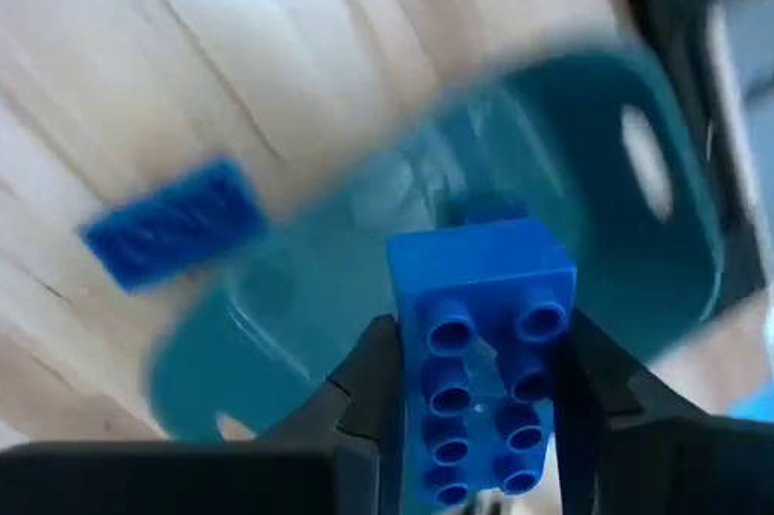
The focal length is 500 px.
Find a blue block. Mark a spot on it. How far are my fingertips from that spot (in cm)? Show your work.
Where the fingertips would meet: pixel (449, 341), depth ~ 10.9 cm
Blue block: pixel (480, 354), depth ~ 9.2 cm
Forward = object depth - fingertip depth = 9.2 - 10.9 = -1.7 cm
Right of the fingertips ~ 0.4 cm
Down from the fingertips ~ 0.0 cm
Distance = sqrt(forward**2 + right**2 + down**2) = sqrt((-1.7)**2 + 0.4**2 + 0.0**2) = 1.7 cm
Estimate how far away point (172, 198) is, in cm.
19.3
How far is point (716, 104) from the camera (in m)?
0.238
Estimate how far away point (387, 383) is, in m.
0.075
